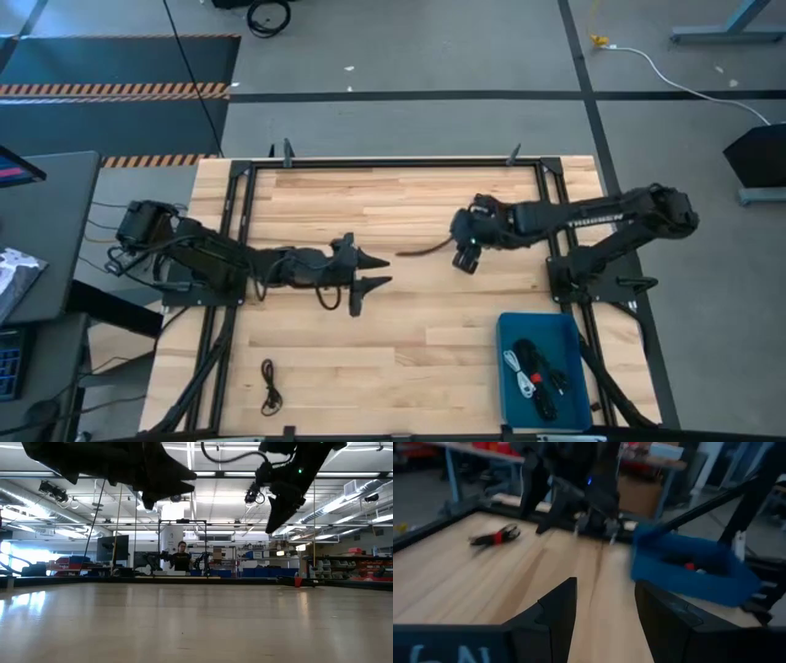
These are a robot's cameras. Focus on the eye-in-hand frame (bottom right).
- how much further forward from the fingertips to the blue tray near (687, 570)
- 26.0 cm
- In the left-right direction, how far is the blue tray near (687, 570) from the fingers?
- 18.0 cm to the right
